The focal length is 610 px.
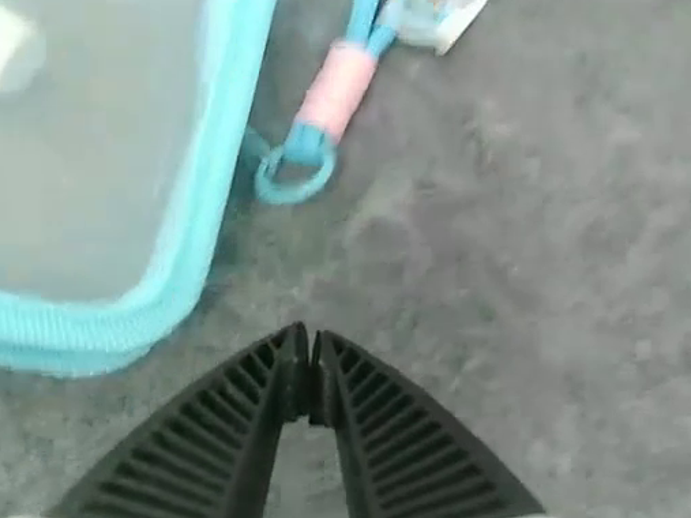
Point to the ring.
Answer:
(289,171)

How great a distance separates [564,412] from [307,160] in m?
0.107

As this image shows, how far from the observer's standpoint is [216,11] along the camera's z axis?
177 mm

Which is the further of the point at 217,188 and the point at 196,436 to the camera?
the point at 217,188

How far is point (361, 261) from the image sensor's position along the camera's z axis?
0.574ft

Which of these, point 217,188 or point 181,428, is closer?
point 181,428

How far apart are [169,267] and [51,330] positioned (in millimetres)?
30

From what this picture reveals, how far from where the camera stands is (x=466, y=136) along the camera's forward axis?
0.194m

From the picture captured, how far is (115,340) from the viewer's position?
0.149m

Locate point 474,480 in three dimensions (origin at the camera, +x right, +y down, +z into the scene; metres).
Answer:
(0.019, 0.032, 0.091)

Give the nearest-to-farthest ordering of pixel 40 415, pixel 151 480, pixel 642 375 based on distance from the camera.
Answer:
pixel 151 480
pixel 40 415
pixel 642 375

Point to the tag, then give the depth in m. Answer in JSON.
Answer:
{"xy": [440, 6], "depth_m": 0.201}

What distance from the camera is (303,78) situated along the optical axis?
182 mm

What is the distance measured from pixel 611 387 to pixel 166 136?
0.497 ft

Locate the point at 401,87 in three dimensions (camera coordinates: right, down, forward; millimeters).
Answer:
(18, -54, 191)

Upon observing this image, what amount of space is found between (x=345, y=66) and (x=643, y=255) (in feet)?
0.384

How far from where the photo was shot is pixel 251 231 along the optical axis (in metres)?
0.168

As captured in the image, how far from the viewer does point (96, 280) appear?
0.154m

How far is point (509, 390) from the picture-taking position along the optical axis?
0.592 ft
